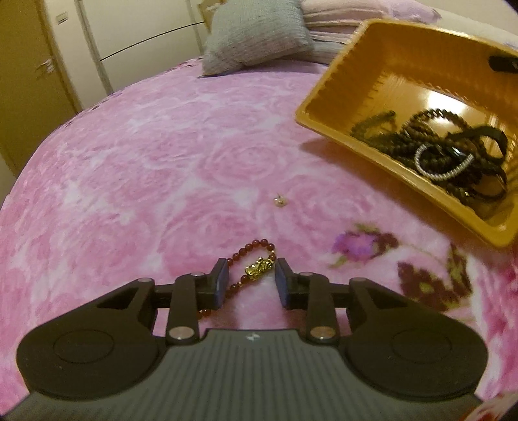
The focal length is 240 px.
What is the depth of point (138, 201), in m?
0.273
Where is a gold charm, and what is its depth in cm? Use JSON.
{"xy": [261, 266], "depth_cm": 16.3}
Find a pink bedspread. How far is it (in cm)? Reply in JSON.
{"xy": [162, 178], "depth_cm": 30.1}
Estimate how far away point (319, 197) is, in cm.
21.2
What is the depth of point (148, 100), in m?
0.661
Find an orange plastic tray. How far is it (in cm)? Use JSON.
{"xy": [407, 69], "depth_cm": 24.3}
